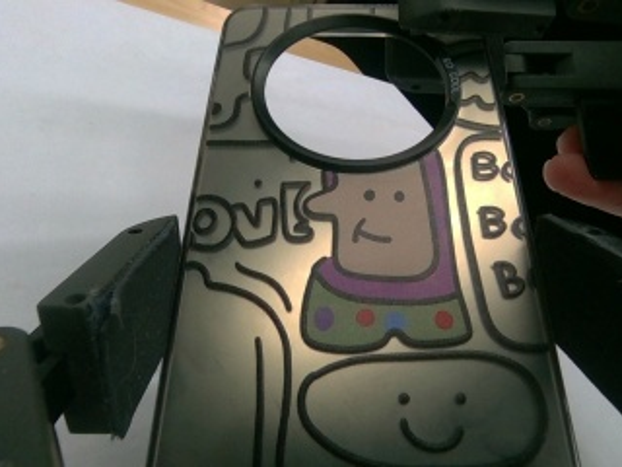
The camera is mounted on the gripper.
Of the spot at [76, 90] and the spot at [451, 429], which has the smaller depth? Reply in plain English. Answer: Looks like the spot at [451, 429].
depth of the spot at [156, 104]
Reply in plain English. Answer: It's 233 mm away.
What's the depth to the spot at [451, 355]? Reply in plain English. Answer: Looks like 79 mm.
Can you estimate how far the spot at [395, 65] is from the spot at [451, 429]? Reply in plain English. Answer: About 110 mm apart.
